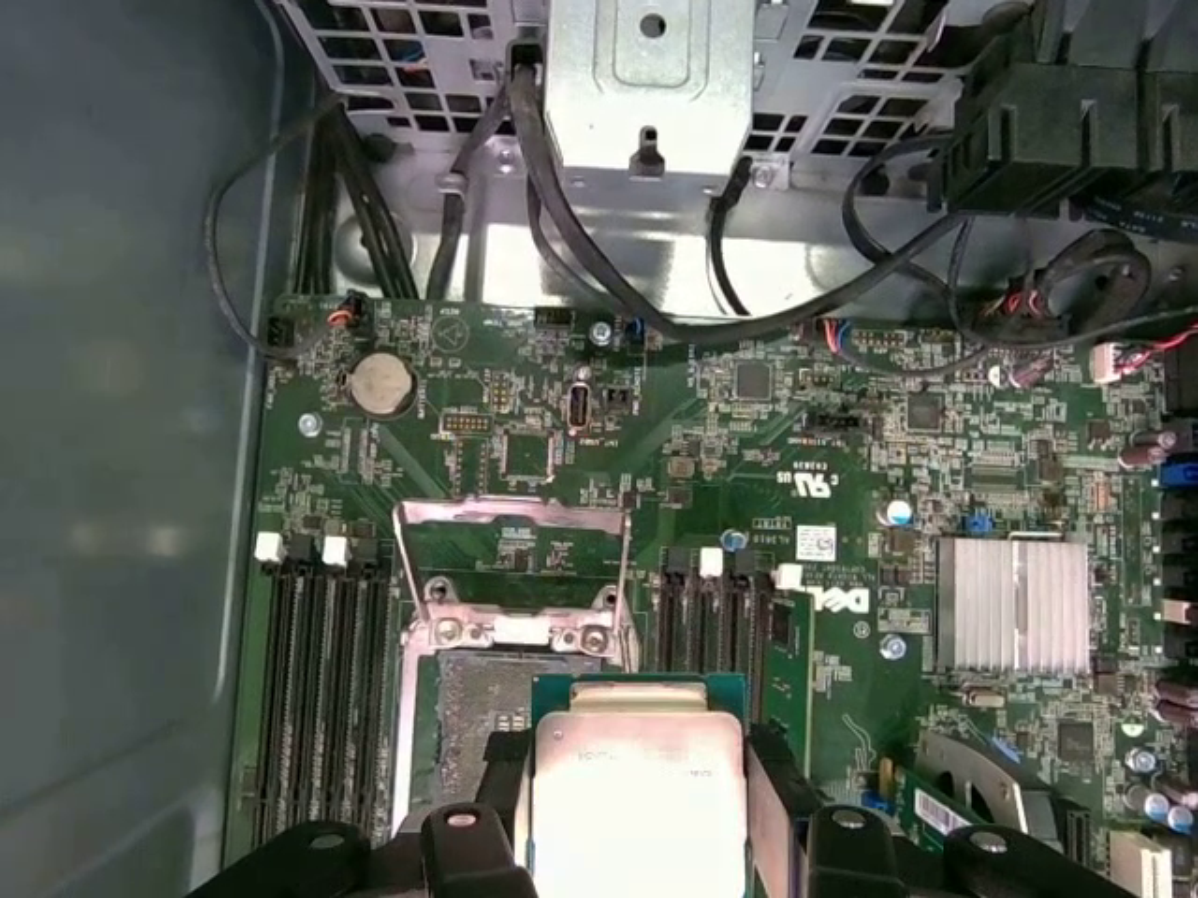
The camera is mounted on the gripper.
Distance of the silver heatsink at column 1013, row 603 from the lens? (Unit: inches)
~9.1 in
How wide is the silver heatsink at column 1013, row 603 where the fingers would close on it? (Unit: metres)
~0.046 m
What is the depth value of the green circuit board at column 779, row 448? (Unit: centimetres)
~24.7 cm
